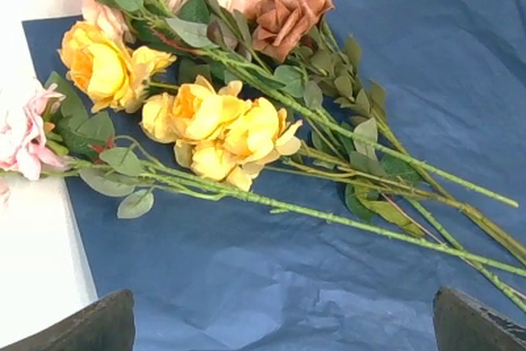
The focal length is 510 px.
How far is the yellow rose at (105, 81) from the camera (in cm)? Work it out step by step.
Real size ≈ 5.2 cm
Endpoints: (94, 111), (120, 43)
Size in pixels = sqrt((120 - 94)^2 + (111 - 43)^2) = 73 px
Distance from the camera = focal length * real size / size in pixels = 510 * 5.2 / 73 = 36.3 cm
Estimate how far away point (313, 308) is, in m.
0.393
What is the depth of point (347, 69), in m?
0.441
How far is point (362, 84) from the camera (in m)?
0.479
